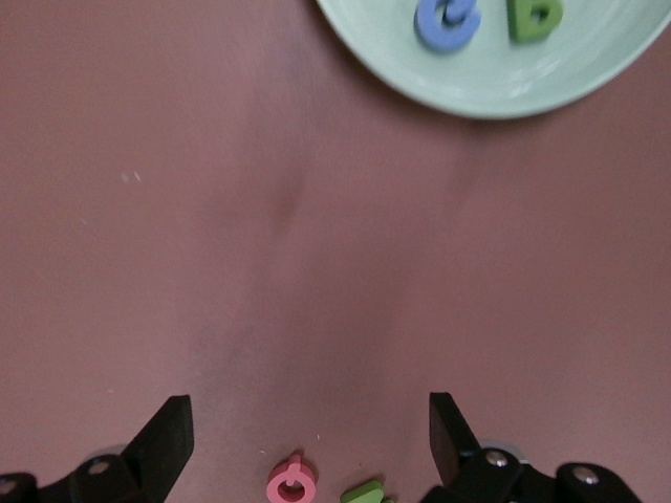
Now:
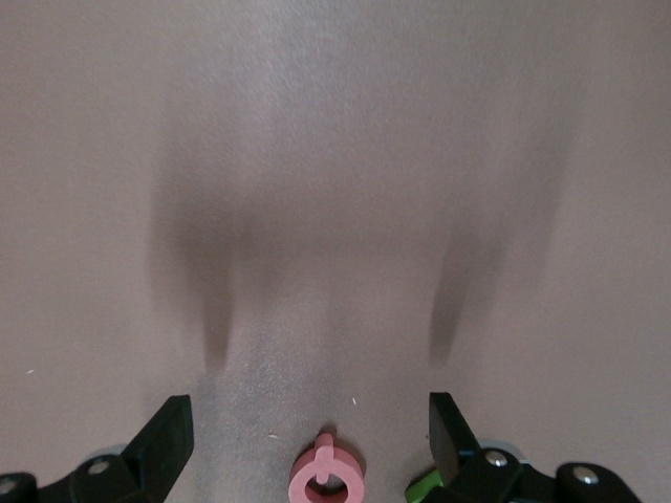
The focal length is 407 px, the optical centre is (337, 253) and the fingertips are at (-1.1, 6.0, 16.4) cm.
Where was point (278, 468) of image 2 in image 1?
[261, 472]
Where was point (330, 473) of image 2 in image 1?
[296, 479]
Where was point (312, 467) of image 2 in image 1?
[285, 475]
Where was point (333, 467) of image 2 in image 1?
[298, 476]
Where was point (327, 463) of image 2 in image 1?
[295, 473]
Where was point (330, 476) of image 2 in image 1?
[295, 481]
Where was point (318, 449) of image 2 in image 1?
[290, 464]
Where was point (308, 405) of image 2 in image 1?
[288, 435]
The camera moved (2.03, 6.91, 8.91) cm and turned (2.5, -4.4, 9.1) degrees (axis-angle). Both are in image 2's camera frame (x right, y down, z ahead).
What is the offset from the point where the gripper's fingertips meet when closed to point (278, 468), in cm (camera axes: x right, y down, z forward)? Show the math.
Same point in image 1: (261, 472)
Lens distortion: small
With the camera's turn undone = (261, 472) rotated by (-2.5, 4.4, -9.1) degrees = (329, 501)
Disparity in x = 329 - 278 = 51 px
Pixels from centre = 329 - 337 = -8 px
Depth = (focal length * move right - pixels from centre * move ahead) / disparity = (407 * 2.03 - (-8) * 8.91) / 51 = (826.21 - (-71.28)) / 51 = 897.49 / 51 = 17.6 cm
Right of the camera = (x - centre x) * depth / focal length = (278 - 337) * 17.6 / 407 = -2.6 cm
Down from the camera = (y - centre y) * depth / focal length = (468 - 253) * 17.6 / 407 = 9.3 cm
Offset = (right, down, depth) - fingertips = (-2.6, 9.3, 17.6) - (-1.1, 6.0, 16.4) = (-1.5, 3.3, 1.2) cm
Would the fingertips close on that exact spot? no
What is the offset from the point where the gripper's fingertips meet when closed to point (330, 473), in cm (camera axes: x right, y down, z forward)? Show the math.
Same point in image 1: (296, 479)
Lens distortion: small
With the camera's turn undone = (296, 479) rotated by (-2.5, 4.4, -9.1) degrees = (365, 504)
Disparity in x = 365 - 330 = 35 px
Pixels from centre = 365 - 337 = 28 px
Depth = (focal length * move right - pixels from centre * move ahead) / disparity = (407 * 2.03 - 28 * 8.91) / 35 = (826.21 - 249.48) / 35 = 576.73 / 35 = 16.5 cm
Right of the camera = (x - centre x) * depth / focal length = (330 - 337) * 16.5 / 407 = -0.3 cm
Down from the camera = (y - centre y) * depth / focal length = (473 - 253) * 16.5 / 407 = 8.9 cm
Offset = (right, down, depth) - fingertips = (-0.3, 8.9, 16.5) - (-1.1, 6.0, 16.4) = (0.8, 2.9, 0.1) cm
Would the fingertips close on that exact spot? no
